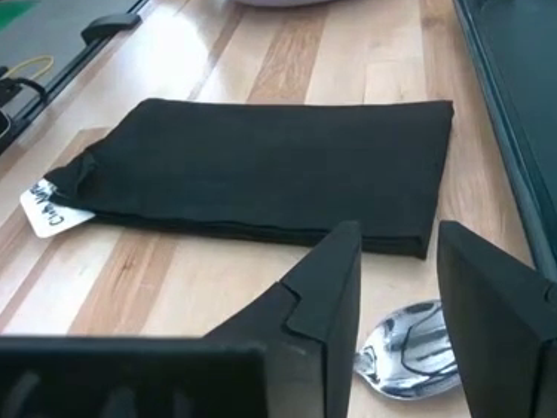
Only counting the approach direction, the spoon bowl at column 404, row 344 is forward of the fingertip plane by 6 centimeters.
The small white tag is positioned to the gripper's left.
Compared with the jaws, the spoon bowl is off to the right.
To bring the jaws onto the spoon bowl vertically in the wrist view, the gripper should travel 8 centimeters down.
